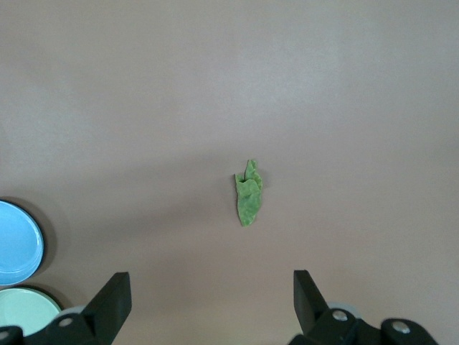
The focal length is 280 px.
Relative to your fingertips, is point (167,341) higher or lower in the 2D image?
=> lower
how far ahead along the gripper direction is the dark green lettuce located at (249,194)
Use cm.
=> 41.7
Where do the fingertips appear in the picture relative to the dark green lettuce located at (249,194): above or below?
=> below
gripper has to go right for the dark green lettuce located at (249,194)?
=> yes
